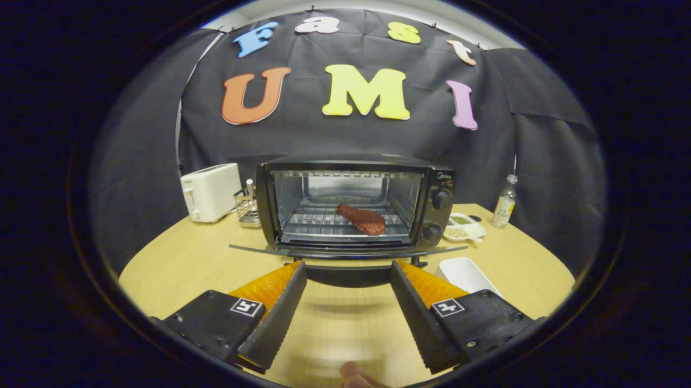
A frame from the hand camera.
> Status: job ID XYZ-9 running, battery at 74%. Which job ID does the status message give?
The job ID is XYZ-9.
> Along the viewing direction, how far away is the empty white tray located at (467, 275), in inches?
8.5 in
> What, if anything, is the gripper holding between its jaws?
The gripper isn't holding anything; its jaws are open and empty.
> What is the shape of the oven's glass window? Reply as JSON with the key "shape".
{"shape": "rectangular"}
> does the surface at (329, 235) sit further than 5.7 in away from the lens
yes
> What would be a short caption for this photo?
Open gripper facing a toaster oven
